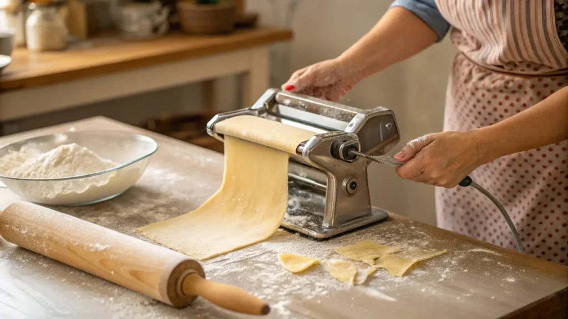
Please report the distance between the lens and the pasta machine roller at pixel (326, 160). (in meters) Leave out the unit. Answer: 1.27
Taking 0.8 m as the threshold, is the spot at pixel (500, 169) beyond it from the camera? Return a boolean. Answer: true
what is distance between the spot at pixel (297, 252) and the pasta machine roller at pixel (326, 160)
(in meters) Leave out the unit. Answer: 0.11
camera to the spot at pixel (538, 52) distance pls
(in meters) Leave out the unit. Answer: 1.41
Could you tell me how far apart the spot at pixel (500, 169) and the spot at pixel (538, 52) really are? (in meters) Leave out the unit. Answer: 0.18
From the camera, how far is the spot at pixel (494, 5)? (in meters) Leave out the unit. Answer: 1.41
